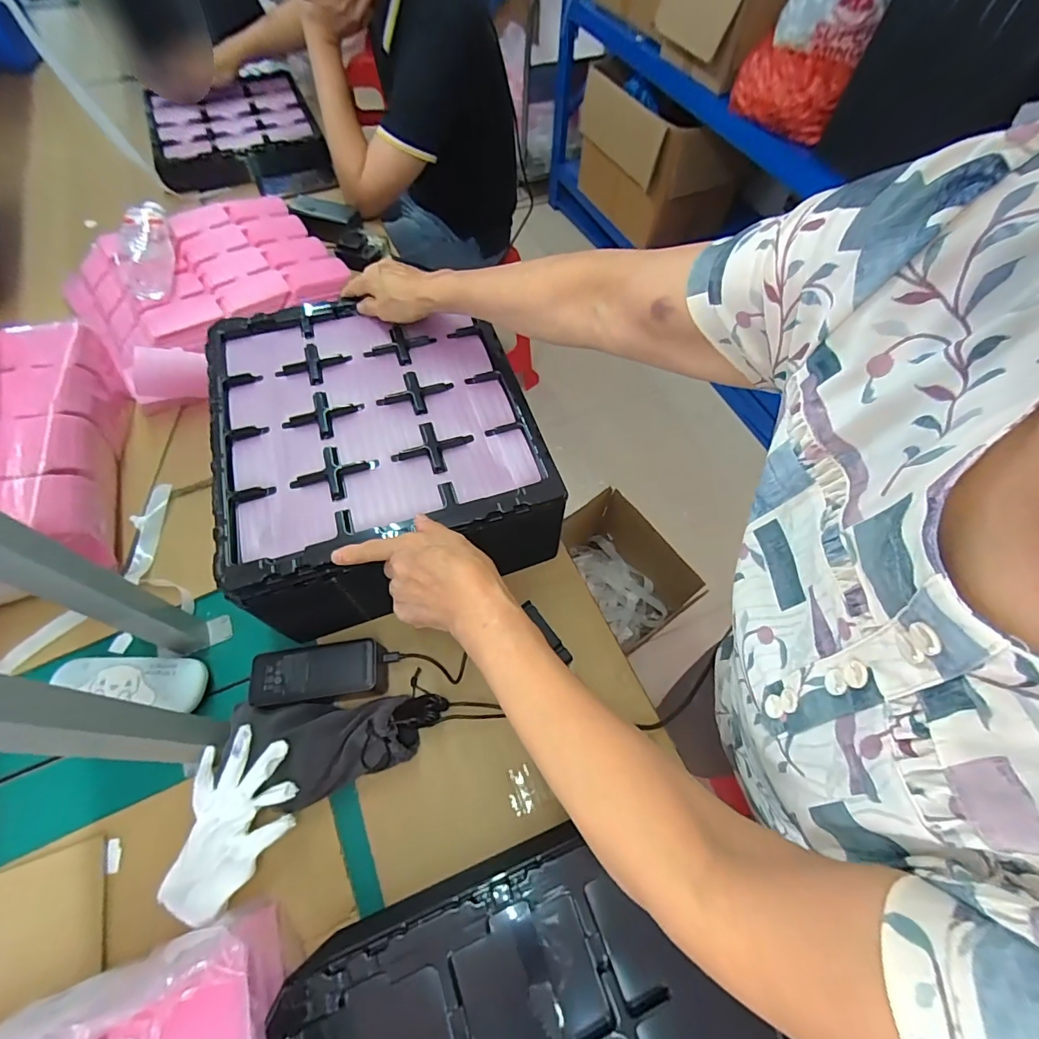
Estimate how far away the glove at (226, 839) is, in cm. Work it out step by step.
Endpoints: (249, 725), (186, 926)
True size ≈ 19.1 cm
Size in the image = sqrt((249 - 186)^2 + (926 - 725)^2) = 211 px
Focal length ≈ 470 px
Distance = focal length * true size / size in the image = 470 * 19.1 / 211 = 42.5 cm
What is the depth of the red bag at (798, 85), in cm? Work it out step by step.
Endpoints: (740, 66), (834, 112)
True size ≈ 24.8 cm
Size in the image = sqrt((834 - 740)^2 + (112 - 66)^2) = 105 px
Distance = focal length * true size / size in the image = 470 * 24.8 / 105 = 111.0 cm
